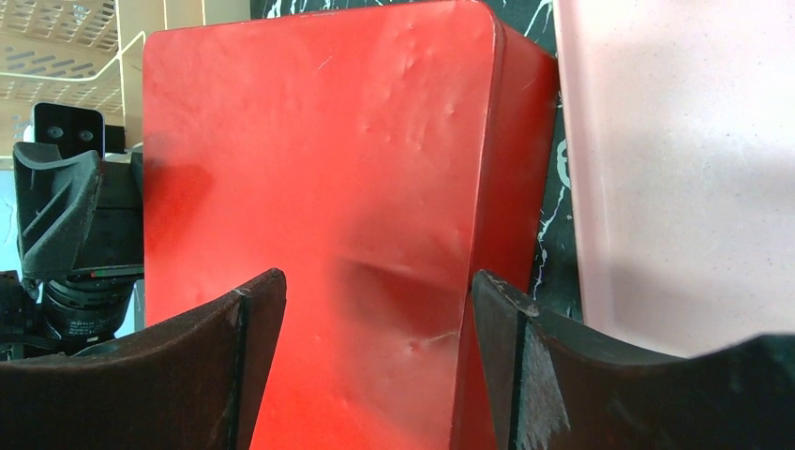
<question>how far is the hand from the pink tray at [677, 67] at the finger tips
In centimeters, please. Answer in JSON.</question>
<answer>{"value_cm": 14.1}</answer>
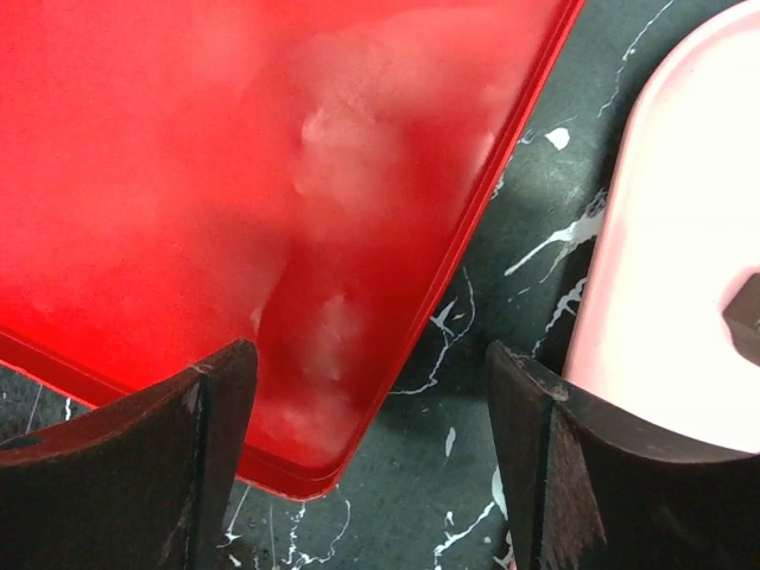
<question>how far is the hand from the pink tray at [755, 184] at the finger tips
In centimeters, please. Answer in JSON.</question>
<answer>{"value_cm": 11.1}</answer>
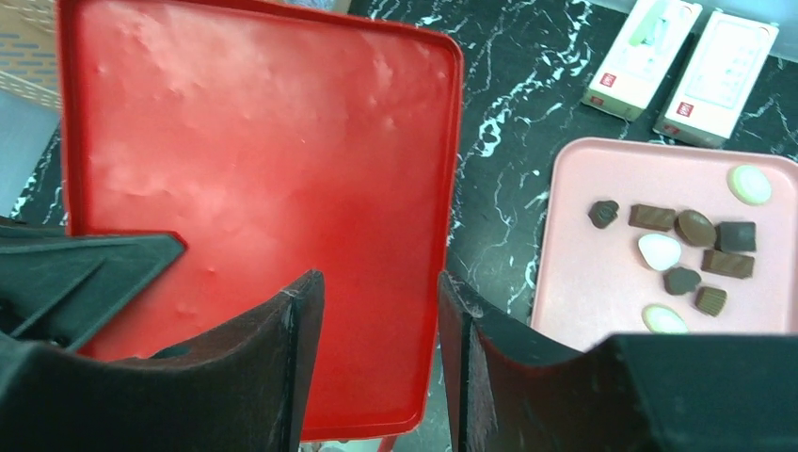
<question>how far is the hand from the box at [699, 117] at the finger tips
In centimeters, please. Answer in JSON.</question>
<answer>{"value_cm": 37.2}</answer>
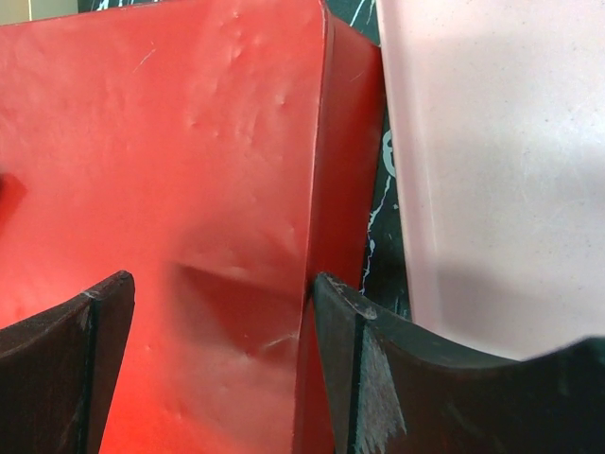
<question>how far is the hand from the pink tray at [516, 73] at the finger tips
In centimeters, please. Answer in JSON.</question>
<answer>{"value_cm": 13.7}</answer>
